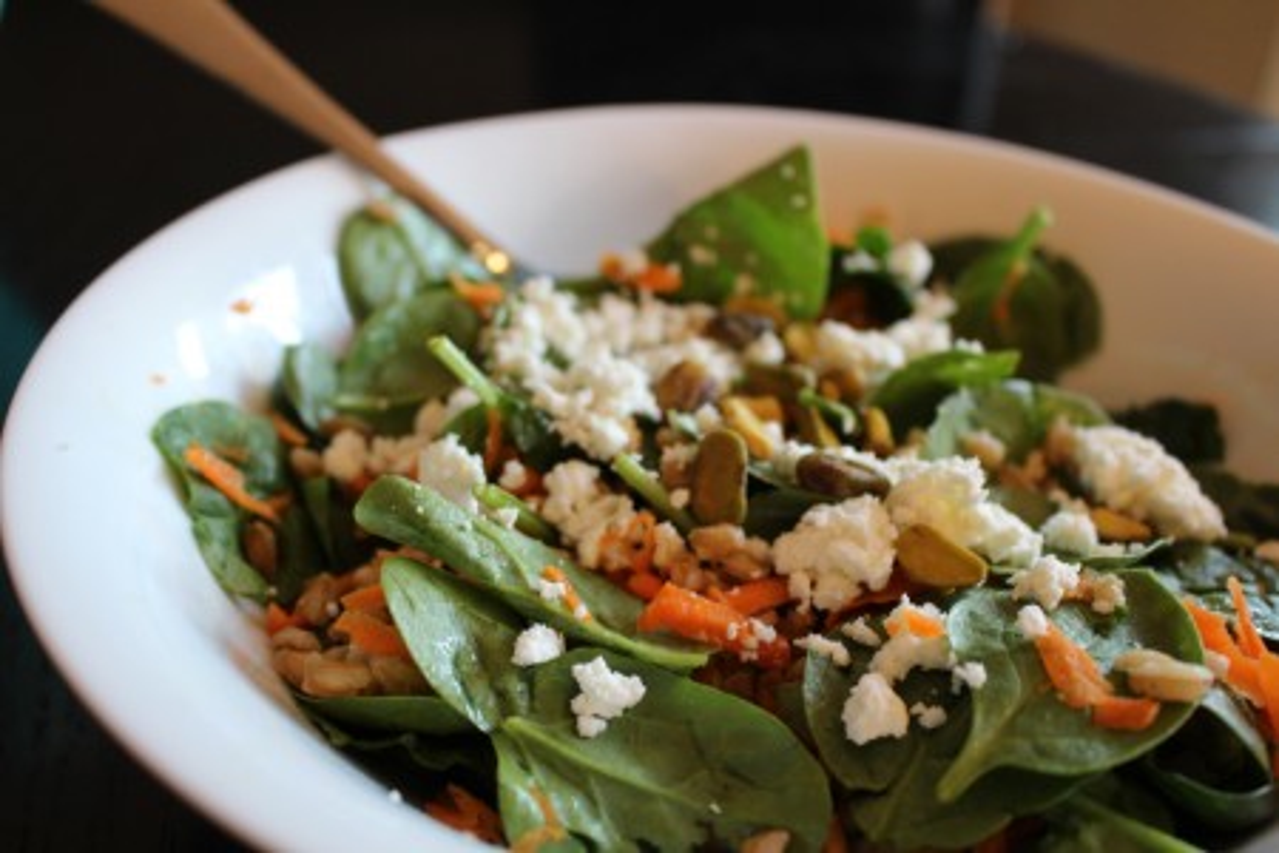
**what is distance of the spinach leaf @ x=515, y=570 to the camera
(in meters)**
0.308 m.

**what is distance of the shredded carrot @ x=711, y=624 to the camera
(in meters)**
0.309 m.

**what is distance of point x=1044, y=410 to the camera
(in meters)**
0.378 m.

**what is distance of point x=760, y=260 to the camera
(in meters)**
0.402 m.

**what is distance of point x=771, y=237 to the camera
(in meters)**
0.401 m.

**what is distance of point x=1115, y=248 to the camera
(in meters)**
0.412 m.

